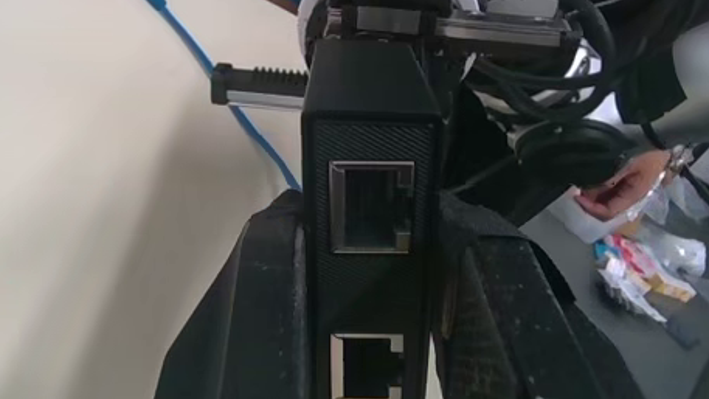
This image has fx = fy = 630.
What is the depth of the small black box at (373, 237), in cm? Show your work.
True size ~ 1.7 cm
Edge pixels: (306, 237), (432, 237)
Apparent size = 432 - 306 = 126 px
Distance from the camera = focal length * true size / apparent size = 630 * 1.7 / 126 = 8.5 cm
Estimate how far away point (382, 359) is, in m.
0.092
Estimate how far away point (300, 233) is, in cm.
8.5
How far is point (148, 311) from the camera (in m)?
0.261
